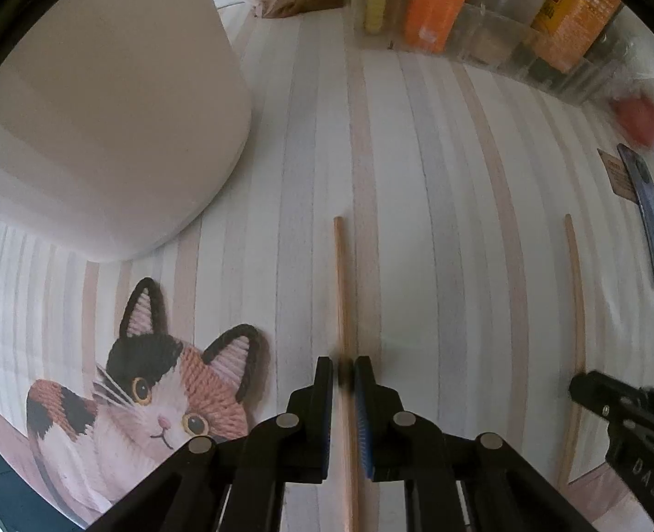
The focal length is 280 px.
### please estimate depth for pixel (x=577, y=277)
A rough figure will do.
approx. 15 cm

### Between pixel (x=187, y=146) and pixel (x=334, y=198), what's the distance? A rough figure will do.
approx. 9 cm

### Distance, pixel (x=300, y=358) to pixel (x=577, y=277)? A rough figure will do.
approx. 20 cm

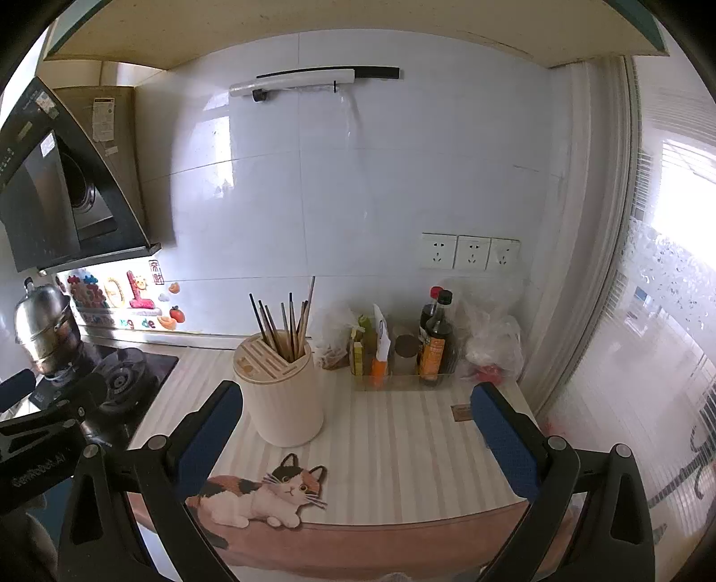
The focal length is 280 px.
### please estimate depth for pixel (x=584, y=309)
A rough figure will do.
approx. 45 cm

### Between pixel (x=448, y=120) and pixel (x=487, y=110), what's the distance? A rough figure will do.
approx. 10 cm

### Distance, pixel (x=189, y=141) to pixel (x=584, y=309)? A rough figure will do.
approx. 96 cm

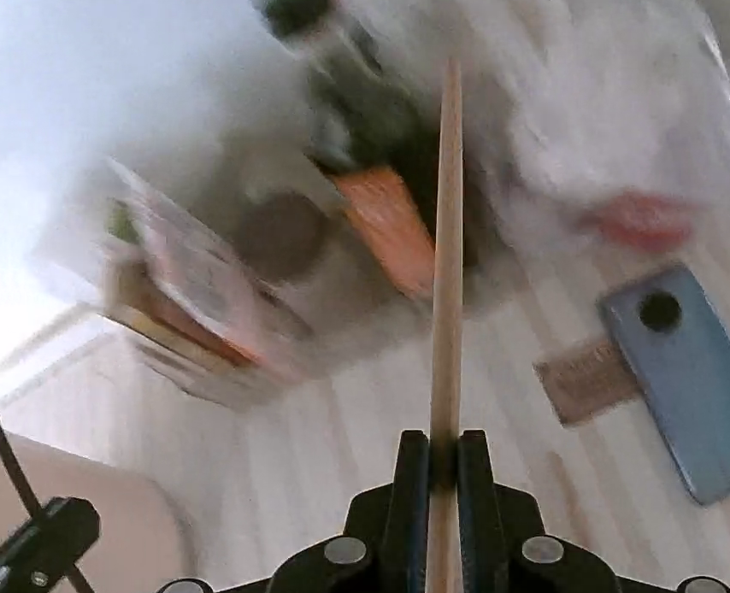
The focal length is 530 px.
### please estimate depth for pixel (x=501, y=201)
A rough figure will do.
approx. 30 cm

### Between pixel (x=628, y=187) and pixel (x=644, y=330), what's the distance? A rough figure will do.
approx. 11 cm

### Distance, pixel (x=577, y=96) to pixel (x=347, y=110)? A rough figure will do.
approx. 12 cm

